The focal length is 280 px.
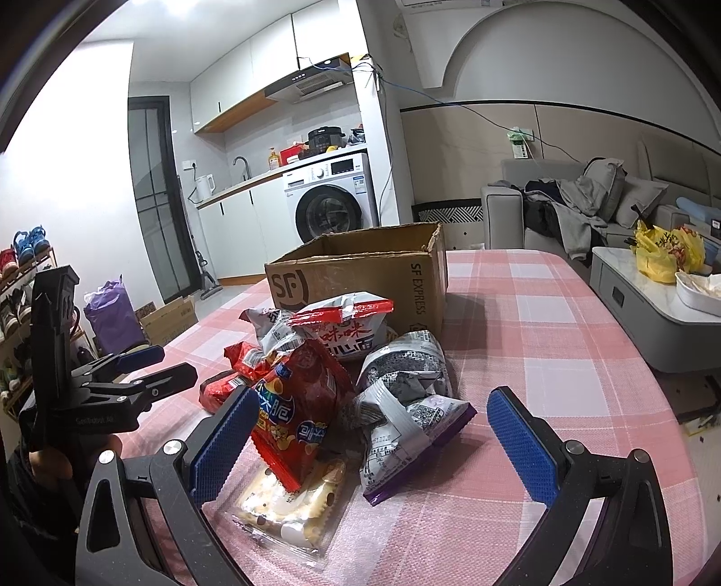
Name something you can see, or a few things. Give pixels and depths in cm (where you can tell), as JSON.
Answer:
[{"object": "red chip bag", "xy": [302, 406], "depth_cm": 19.5}, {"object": "clear-wrapped biscuit pack", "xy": [289, 514]}]

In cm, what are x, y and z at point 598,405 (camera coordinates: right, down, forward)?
(22.5, 9.4, 19.6)

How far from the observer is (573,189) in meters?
1.391

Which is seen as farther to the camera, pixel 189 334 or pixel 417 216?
pixel 417 216

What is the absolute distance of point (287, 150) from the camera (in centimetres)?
245.3

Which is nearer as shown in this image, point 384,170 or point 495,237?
point 495,237

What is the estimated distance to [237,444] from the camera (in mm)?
82

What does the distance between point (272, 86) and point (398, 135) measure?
1436mm

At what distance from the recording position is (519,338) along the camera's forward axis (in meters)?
0.319

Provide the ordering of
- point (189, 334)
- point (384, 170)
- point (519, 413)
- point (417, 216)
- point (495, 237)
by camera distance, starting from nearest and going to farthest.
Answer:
point (519, 413) < point (189, 334) < point (495, 237) < point (384, 170) < point (417, 216)

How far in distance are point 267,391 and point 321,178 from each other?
2.169 m

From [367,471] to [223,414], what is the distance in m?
0.140

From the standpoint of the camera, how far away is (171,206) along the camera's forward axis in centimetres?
244.3

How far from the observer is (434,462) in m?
0.200

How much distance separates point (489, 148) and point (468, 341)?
2370 millimetres

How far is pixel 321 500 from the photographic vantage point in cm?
16.8

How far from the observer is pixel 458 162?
2.130 meters

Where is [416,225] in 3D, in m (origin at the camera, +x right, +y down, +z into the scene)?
(0.074, -0.144, 0.448)
